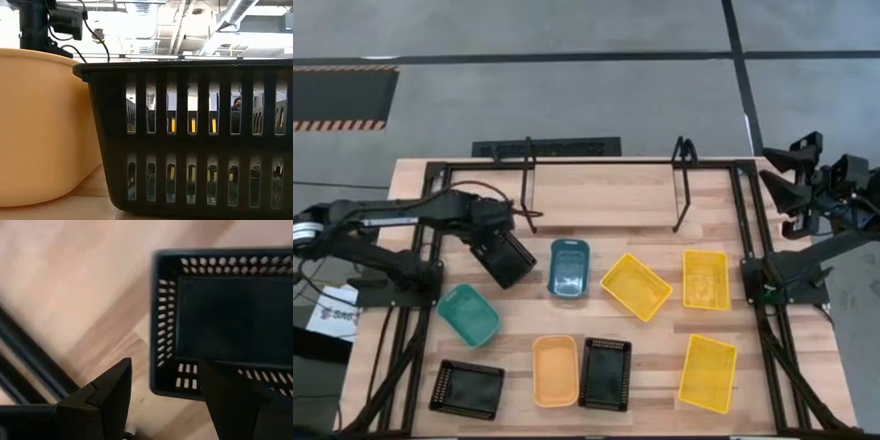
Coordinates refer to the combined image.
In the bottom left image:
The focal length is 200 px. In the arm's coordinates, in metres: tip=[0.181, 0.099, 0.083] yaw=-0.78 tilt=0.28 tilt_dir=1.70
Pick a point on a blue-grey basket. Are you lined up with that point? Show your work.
Blue-grey basket: pixel (241, 317)
Spot straight below the gripper: (177, 334)
Offset right in the picture ≈ 0.059 m
Offset up in the picture ≈ 0.018 m
Picture right, in the arm's axes = (cos(yaw), sin(yaw)) = (cos(-0.78), sin(-0.78)) = (0.711, -0.703)
Picture up, in the arm's axes = (-sin(yaw), cos(yaw)) = (0.703, 0.711)
Move = offset right × picture right + offset up × picture up = 0.059 × (0.711, -0.703) + 0.018 × (0.703, 0.711) = (0.055, -0.029) m
New position = tip + move = (0.181, 0.099) + (0.055, -0.029) = (0.236, 0.070) m
Length of the move = √(0.055² + (-0.029)²) = 0.062 m
Lined up (within 0.02 m)? 0.062 ≥ 0.02, so no
